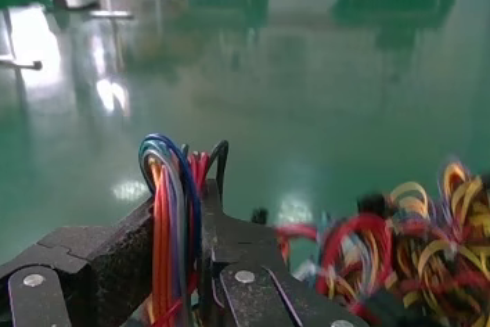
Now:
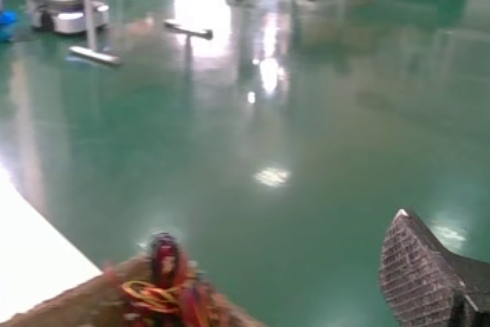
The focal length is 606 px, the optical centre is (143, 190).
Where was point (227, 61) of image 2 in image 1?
[62, 87]
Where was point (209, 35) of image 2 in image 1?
[38, 66]
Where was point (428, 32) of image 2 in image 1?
[241, 33]
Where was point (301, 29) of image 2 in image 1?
[127, 47]
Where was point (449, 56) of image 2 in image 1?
[257, 53]
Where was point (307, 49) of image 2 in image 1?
[137, 64]
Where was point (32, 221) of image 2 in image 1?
out of view
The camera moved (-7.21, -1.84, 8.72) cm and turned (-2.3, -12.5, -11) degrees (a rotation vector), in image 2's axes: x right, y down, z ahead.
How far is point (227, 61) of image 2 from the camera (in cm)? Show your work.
Same point in image 1: (62, 87)
Lens distortion: small
Corrected for the turn = (62, 87) rotated by (2.3, 12.5, 11) degrees = (218, 61)
Disparity in x = 218 - 227 = -9 px, too small to triangulate
Depth ≈ 399.8 cm
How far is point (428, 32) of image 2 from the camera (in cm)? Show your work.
Same point in image 1: (241, 33)
Lens distortion: small
Corrected for the turn = (241, 33) rotated by (2.3, 12.5, 11) degrees = (419, 32)
Disparity in x = 419 - 428 = -9 px, too small to triangulate
Depth ≈ 426.0 cm
